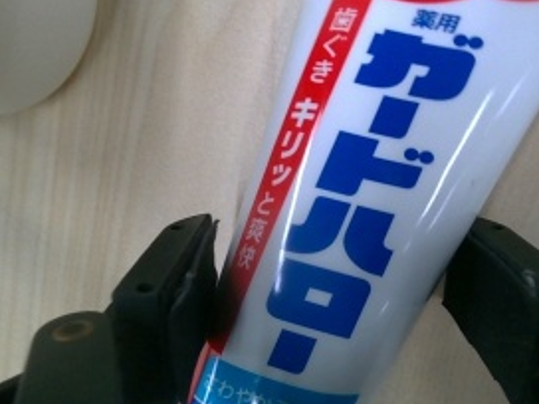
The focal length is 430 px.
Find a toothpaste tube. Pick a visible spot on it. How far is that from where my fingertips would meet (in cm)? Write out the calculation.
Where the fingertips would meet: pixel (328, 246), depth: about 11.4 cm
Toothpaste tube: pixel (429, 60), depth: about 8.4 cm
Ahead = object depth - fingertip depth = 8.4 - 11.4 = -3.0 cm
Right of the fingertips: about 1.7 cm
Down from the fingertips: about -3.8 cm
Straight-line distance = sqrt(ahead^2 + right^2 + down^2) = sqrt((-3.0)^2 + 1.7^2 + (-3.8)^2) = 5.1 cm
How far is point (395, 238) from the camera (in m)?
0.08
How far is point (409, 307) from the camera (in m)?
0.08
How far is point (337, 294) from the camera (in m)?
0.09
